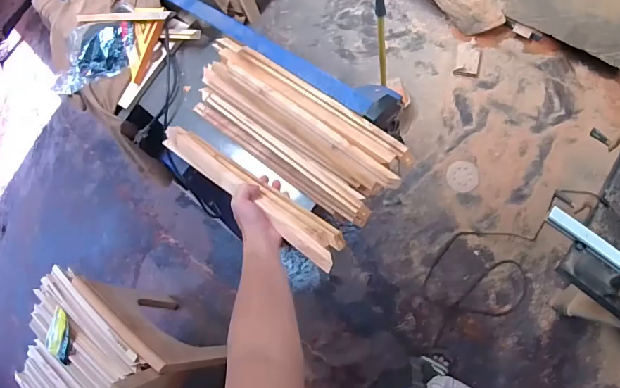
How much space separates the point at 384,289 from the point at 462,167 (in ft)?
1.846

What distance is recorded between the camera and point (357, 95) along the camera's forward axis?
718 mm

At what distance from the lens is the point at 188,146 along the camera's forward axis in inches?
30.10

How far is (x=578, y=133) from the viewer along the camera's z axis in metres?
1.582

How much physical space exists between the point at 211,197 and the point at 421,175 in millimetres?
811

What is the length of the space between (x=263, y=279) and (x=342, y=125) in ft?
0.945

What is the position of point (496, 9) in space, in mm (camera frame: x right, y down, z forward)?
(822, -853, 1712)

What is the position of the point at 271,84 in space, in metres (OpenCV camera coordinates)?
(-0.071, -0.192, 0.750)

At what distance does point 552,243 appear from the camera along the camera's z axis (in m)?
1.495

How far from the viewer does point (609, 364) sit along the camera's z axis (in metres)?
1.269

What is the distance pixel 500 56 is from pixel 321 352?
147.1 centimetres

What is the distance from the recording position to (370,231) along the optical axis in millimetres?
1559

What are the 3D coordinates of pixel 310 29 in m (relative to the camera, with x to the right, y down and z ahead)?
(-0.014, -0.772, 1.948)

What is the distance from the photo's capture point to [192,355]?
105.5 centimetres

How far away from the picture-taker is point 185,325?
165.5 centimetres

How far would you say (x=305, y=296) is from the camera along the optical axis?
152.8 centimetres
